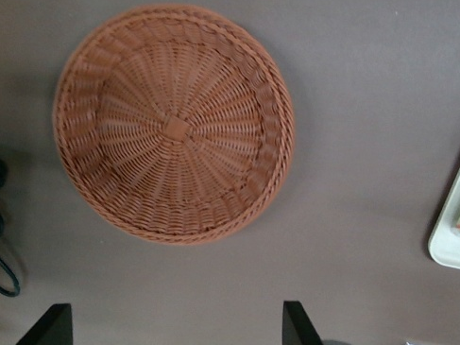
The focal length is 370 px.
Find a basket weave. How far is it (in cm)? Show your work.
Pixel: (173, 118)
Edge pixels: (54, 124), (293, 124)
Span in pixels = 293 − 54 = 239 px
Physical span ≈ 29.0 cm
Depth = focal length × physical span / span in pixels = 370 × 29.0 / 239 = 44.9 cm
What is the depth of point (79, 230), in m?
0.552
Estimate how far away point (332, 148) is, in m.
0.494
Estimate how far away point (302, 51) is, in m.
0.460
